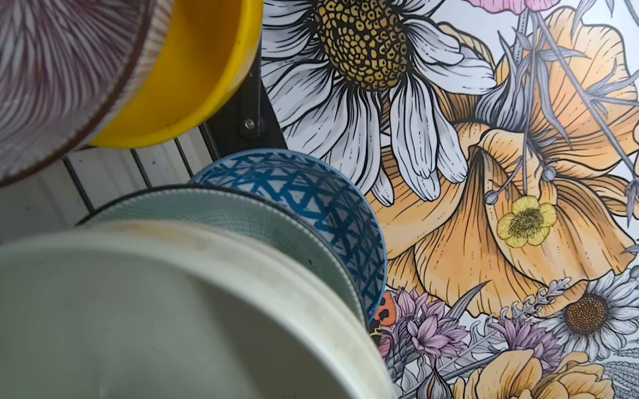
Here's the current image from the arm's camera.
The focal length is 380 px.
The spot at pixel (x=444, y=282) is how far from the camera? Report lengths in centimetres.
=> That's 42.7 centimetres.
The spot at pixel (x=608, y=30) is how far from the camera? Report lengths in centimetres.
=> That's 32.1 centimetres.
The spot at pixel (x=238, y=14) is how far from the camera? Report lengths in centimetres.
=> That's 14.6 centimetres.
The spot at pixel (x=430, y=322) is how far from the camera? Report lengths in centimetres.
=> That's 44.6 centimetres.
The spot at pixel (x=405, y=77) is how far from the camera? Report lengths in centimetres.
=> That's 37.3 centimetres.
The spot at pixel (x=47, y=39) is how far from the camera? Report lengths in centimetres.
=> That's 13.2 centimetres.
